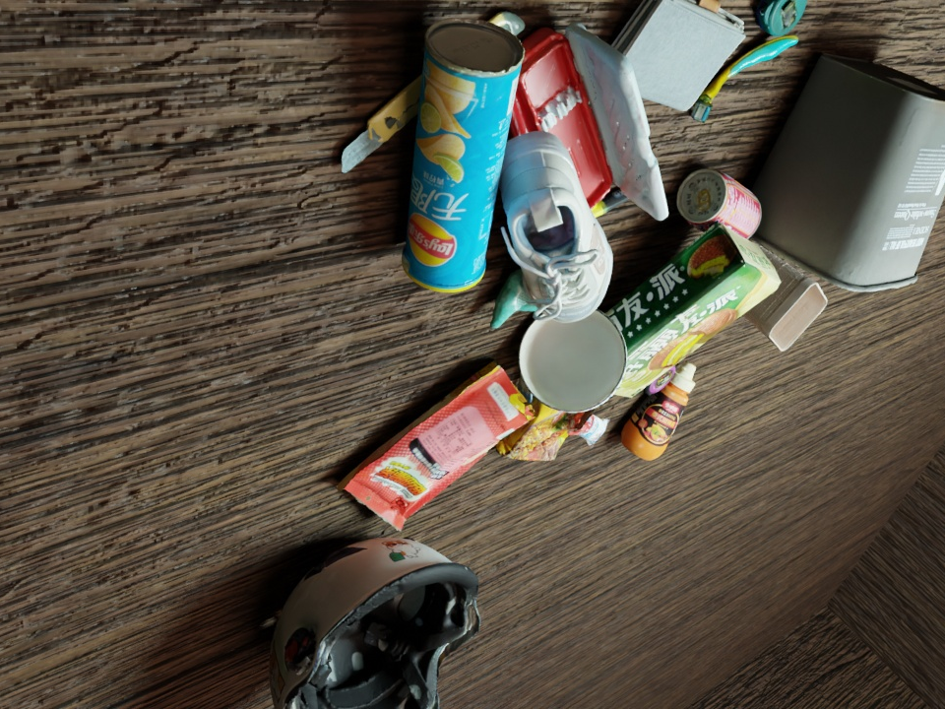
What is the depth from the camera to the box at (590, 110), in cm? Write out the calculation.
Edge pixels: (535, 31), (665, 218)
Physical size across the view ≈ 19.5 cm
Size in the image = √((665 − 535)² + (218 − 31)²) = 228 px
Focal length ≈ 900 px
Distance = focal length × physical size / size in the image = 900 × 19.5 / 228 = 77.0 cm
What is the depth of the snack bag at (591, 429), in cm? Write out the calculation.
Edge pixels: (571, 417), (606, 431)
Physical size across the view ≈ 4.6 cm
Size in the image = √((606 − 571)² + (431 − 417)²) = 38 px
Distance = focal length × physical size / size in the image = 900 × 4.6 / 38 = 108.9 cm
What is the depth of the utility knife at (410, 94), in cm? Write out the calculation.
Edge pixels: (341, 158), (517, 16)
Physical size across the view ≈ 17.2 cm
Size in the image = √((517 − 341)² + (158 − 16)²) = 226 px
Distance = focal length × physical size / size in the image = 900 × 17.2 / 226 = 68.5 cm
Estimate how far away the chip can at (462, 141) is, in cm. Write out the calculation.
Edge pixels: (476, 22), (447, 293)
Physical size across the view ≈ 21.0 cm
Size in the image = √((476 − 447)² + (293 − 22)²) = 273 px
Distance = focal length × physical size / size in the image = 900 × 21.0 / 273 = 69.2 cm
